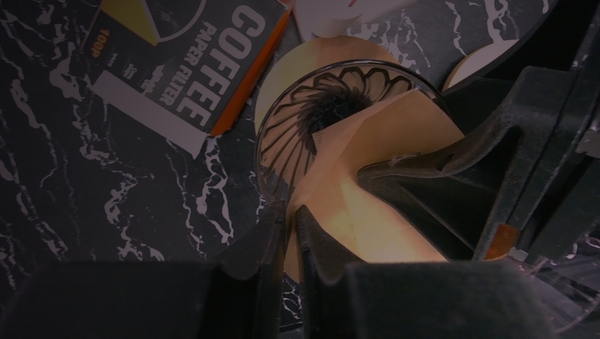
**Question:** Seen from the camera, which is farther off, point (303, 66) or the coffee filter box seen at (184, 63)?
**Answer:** The coffee filter box seen at (184, 63).

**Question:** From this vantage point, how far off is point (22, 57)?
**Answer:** 31.5 centimeters.

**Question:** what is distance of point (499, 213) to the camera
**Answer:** 10.3 centimeters.

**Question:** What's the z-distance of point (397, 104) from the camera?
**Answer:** 13.5 centimeters.

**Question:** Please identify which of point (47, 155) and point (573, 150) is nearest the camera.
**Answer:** Point (573, 150).

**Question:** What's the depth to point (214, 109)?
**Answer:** 27.7 centimeters.

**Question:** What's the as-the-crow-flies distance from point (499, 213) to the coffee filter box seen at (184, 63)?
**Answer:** 25.6 centimeters.

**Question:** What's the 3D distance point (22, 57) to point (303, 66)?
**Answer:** 31.0 centimeters.

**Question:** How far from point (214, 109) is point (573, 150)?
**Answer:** 25.3 centimeters.

